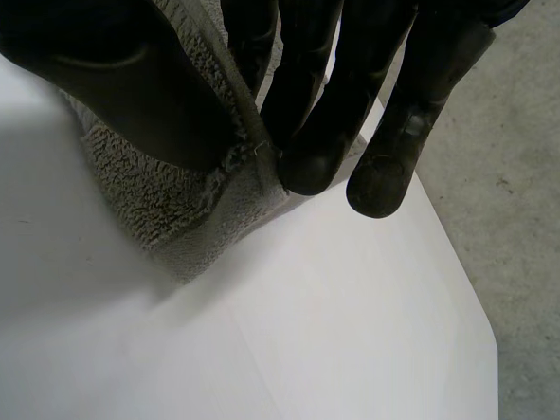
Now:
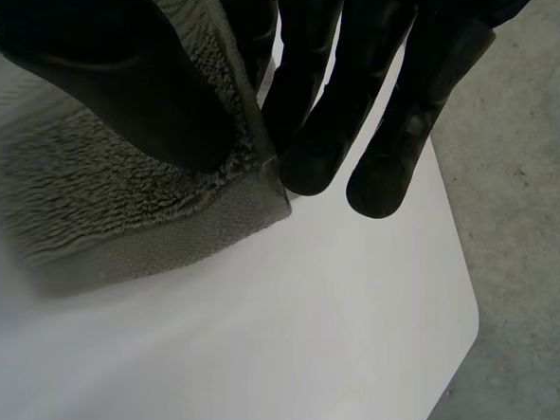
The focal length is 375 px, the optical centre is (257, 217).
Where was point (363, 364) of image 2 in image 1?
[444, 409]
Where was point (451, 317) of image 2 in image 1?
[477, 335]
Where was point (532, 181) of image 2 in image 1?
[515, 188]
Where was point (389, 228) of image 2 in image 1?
[415, 255]
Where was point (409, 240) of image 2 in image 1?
[430, 263]
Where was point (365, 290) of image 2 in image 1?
[420, 325]
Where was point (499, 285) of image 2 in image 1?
[505, 294]
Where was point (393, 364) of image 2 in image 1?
[462, 401]
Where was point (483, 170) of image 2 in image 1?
[467, 184]
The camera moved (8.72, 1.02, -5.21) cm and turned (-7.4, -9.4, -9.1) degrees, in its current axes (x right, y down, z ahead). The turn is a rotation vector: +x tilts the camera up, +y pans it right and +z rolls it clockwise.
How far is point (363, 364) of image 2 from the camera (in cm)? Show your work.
Same point in image 1: (444, 409)
Lens distortion: small
Without the rotation = (444, 409) rotated by (7.4, 9.4, 9.1) degrees = (481, 398)
Parallax in x = 481 − 363 = 118 px
Pixels from centre = 481 − 257 = 224 px
Depth = (focal length × move right − pixels from centre × move ahead) ÷ parallax = (375 × 8.72 − 224 × (-5.21)) ÷ 118 = (3270 − (-1167.04)) ÷ 118 = 4437.04 ÷ 118 = 37.6 cm
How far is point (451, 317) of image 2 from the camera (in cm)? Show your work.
Same point in image 1: (477, 335)
Lens distortion: small
Without the rotation = (477, 335) rotated by (7.4, 9.4, 9.1) degrees = (537, 334)
Parallax in x = 537 − 451 = 86 px
Pixels from centre = 537 − 257 = 280 px
Depth = (focal length × move right − pixels from centre × move ahead) ÷ parallax = (375 × 8.72 − 280 × (-5.21)) ÷ 86 = (3270 − (-1458.8)) ÷ 86 = 4728.8 ÷ 86 = 55.0 cm
